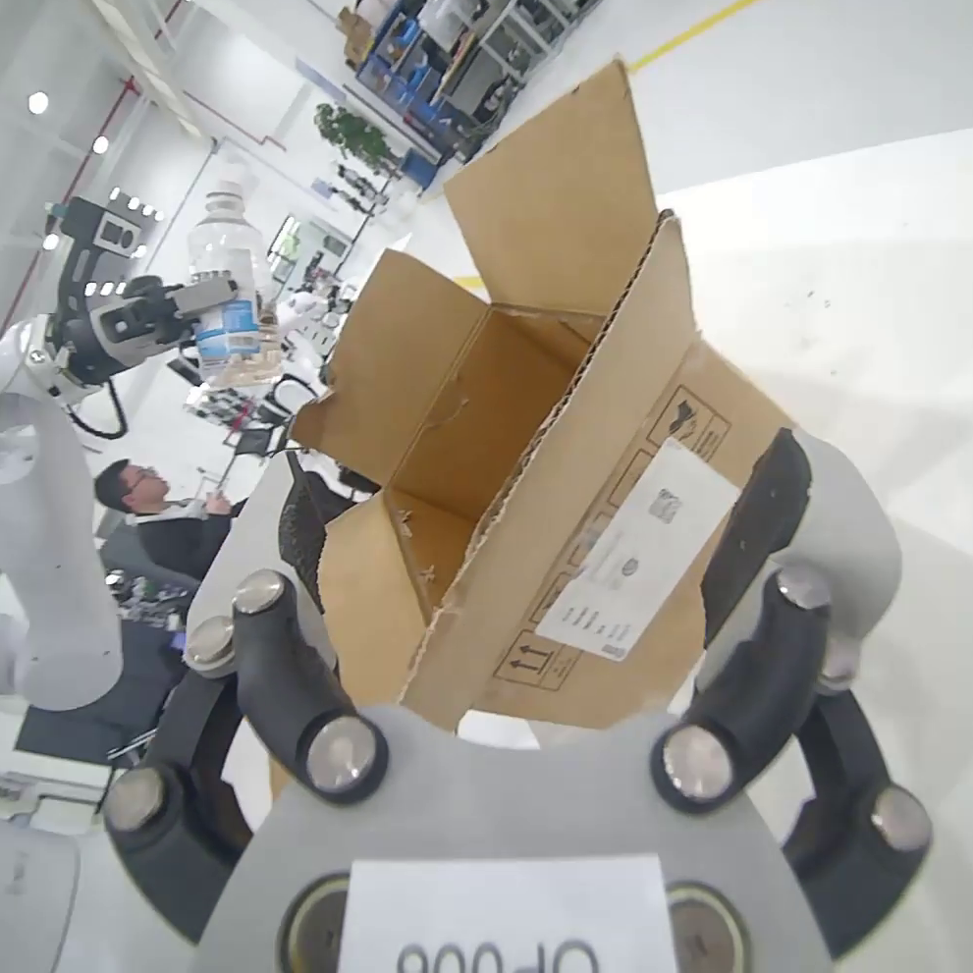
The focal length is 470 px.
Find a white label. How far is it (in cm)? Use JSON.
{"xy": [571, 913], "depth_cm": 4.4}
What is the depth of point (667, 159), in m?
1.899
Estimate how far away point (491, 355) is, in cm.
40.4
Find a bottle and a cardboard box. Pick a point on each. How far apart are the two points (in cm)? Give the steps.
Bottle: at (236, 337), depth ≈ 40.4 cm
Cardboard box: at (511, 423), depth ≈ 42.3 cm
Gap in the image plane ≈ 24.9 cm
Depth gap = 42.3 − 40.4 = 1.9 cm
Distance = √(gap in the image plane² + depth gap²) = √(24.9² + 1.9²) = 25.0 cm
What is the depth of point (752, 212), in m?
0.468
